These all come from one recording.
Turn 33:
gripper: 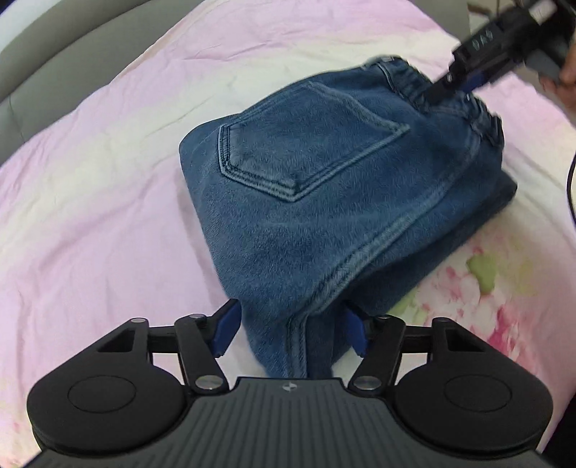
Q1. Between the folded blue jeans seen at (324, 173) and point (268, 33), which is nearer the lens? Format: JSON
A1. {"result": "folded blue jeans seen at (324, 173)"}

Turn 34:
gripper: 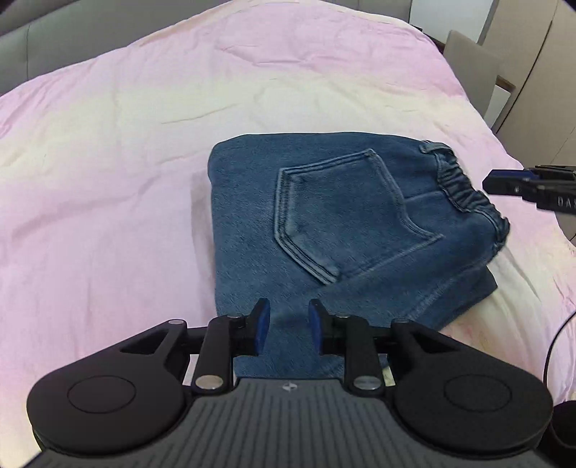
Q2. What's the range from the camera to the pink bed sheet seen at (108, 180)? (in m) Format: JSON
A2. {"result_m": 0.284}

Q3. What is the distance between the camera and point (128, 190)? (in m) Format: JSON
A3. {"result_m": 0.281}

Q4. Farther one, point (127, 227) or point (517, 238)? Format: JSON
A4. {"result": "point (517, 238)"}

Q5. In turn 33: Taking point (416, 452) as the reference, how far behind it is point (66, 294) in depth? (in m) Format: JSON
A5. {"result_m": 0.195}

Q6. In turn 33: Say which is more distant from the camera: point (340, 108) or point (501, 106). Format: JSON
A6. {"result": "point (501, 106)"}

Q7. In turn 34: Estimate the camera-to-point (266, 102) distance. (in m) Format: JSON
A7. {"result_m": 0.419}

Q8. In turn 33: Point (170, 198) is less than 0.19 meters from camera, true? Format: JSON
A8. {"result": false}

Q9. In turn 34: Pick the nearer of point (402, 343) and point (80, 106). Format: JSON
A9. {"result": "point (402, 343)"}

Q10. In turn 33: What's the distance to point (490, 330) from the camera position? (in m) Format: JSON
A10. {"result_m": 0.160}

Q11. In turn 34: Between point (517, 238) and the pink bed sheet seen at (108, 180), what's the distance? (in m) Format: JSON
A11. {"result_m": 0.649}

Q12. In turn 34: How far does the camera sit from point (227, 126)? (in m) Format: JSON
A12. {"result_m": 0.369}

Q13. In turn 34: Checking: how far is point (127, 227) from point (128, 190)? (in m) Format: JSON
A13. {"result_m": 0.056}

